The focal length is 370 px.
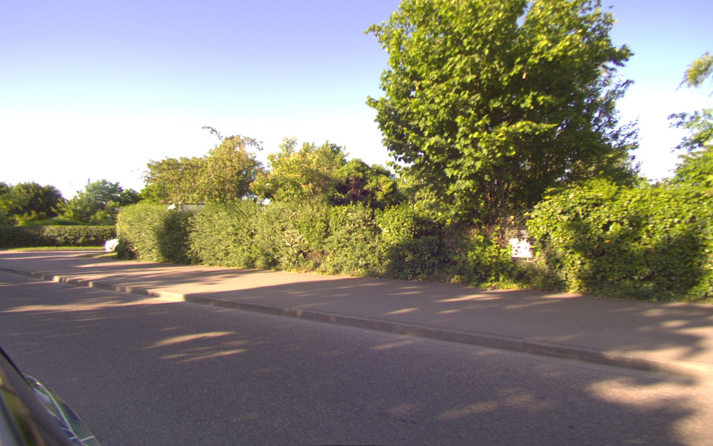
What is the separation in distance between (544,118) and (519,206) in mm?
3541

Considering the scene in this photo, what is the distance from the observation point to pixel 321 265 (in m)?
10.5

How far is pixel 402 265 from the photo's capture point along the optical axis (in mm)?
9327

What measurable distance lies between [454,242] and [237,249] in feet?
23.5

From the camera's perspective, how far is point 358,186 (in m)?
13.2

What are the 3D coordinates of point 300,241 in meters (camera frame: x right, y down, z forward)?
(-1.51, 0.56, 11.08)

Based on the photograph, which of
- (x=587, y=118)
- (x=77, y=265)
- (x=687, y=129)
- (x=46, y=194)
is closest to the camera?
(x=687, y=129)

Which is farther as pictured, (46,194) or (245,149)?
(46,194)

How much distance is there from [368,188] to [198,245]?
6.59 meters

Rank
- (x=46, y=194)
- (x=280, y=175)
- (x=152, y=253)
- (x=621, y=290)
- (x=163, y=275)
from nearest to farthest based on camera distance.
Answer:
(x=621, y=290), (x=163, y=275), (x=280, y=175), (x=152, y=253), (x=46, y=194)

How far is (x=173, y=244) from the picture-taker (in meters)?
14.0

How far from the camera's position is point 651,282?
6.35 m

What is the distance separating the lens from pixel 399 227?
365 inches

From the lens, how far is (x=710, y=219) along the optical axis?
619 cm

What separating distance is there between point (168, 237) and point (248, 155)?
5.16 m

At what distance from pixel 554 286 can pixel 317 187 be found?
23.5 feet

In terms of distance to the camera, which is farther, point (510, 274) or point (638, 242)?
point (510, 274)

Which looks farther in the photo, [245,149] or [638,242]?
[245,149]

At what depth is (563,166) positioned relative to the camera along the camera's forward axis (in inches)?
370

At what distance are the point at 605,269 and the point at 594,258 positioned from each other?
0.26 metres

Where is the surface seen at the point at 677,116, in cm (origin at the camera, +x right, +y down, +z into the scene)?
(701, -219, 796)

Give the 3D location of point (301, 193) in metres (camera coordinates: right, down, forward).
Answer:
(-1.54, -0.86, 11.54)

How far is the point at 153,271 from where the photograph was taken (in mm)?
10843
